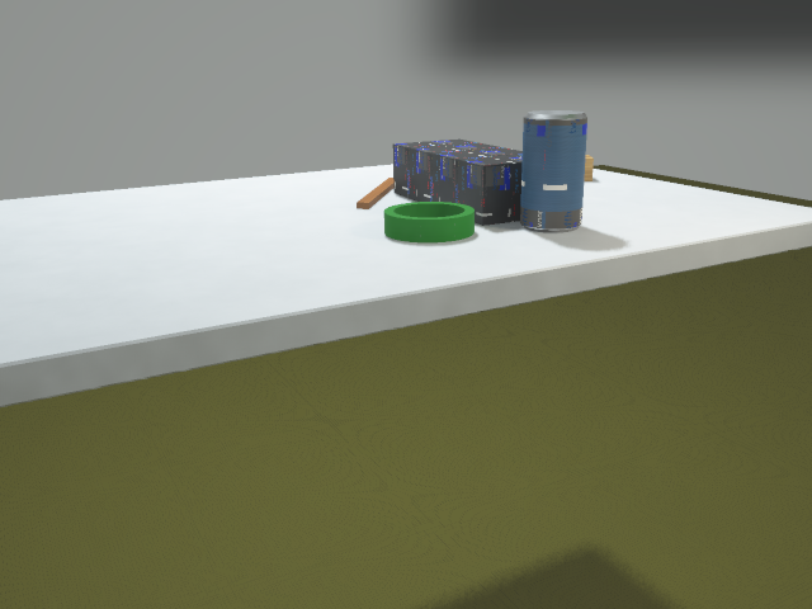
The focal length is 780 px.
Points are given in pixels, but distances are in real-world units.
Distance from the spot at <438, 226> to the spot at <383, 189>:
0.278 m
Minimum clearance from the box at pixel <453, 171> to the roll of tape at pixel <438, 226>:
0.018 m
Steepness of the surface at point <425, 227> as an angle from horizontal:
90°
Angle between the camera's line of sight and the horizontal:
18°
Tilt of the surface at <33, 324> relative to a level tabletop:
0°
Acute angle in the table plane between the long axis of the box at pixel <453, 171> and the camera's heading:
25°
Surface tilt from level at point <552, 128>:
90°
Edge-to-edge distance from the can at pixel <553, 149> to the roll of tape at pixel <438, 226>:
0.053 m
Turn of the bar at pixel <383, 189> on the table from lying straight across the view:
79°
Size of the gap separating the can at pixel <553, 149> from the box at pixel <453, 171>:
0.008 m
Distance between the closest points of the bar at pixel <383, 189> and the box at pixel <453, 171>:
0.008 m
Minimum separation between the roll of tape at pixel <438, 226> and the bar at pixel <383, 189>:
0.101 m
